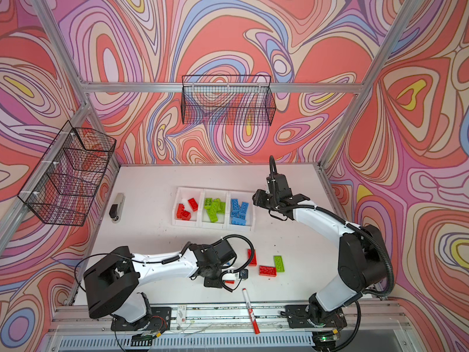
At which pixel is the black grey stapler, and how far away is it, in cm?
(115, 211), 98.2 cm
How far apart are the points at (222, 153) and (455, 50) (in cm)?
91.0
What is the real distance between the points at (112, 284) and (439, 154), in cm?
92.5
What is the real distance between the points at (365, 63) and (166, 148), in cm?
98.0
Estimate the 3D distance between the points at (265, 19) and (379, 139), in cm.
64.0
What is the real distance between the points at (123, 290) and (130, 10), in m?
0.890
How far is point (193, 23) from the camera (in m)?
0.784
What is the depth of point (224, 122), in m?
1.091
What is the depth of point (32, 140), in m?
0.681
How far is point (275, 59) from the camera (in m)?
0.878
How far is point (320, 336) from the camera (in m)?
0.722
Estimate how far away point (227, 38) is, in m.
0.820
